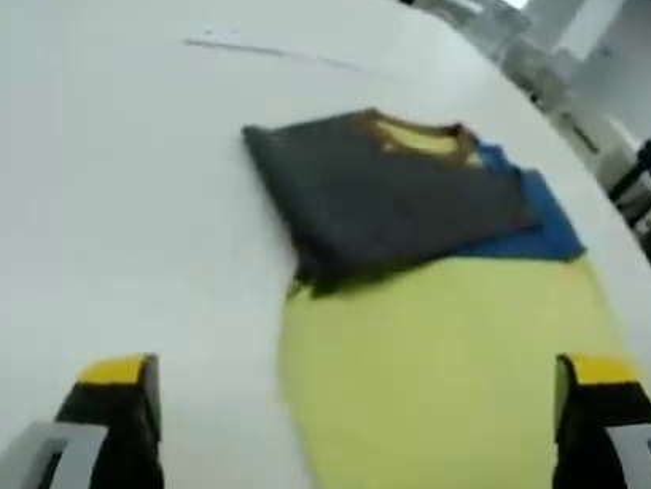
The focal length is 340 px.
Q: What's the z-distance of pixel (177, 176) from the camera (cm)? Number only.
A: 21.4
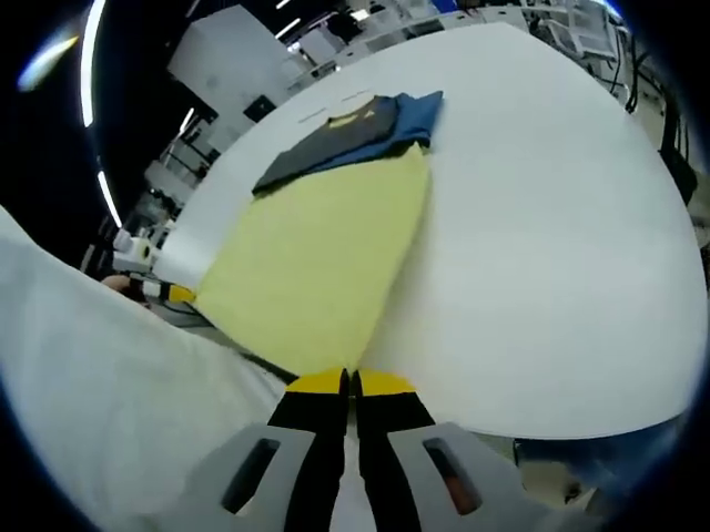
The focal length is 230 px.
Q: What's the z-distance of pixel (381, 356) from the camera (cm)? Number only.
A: 15.3
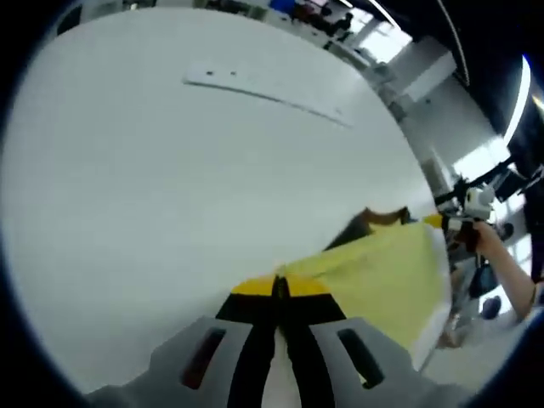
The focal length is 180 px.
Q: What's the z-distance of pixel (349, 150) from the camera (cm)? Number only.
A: 25.3
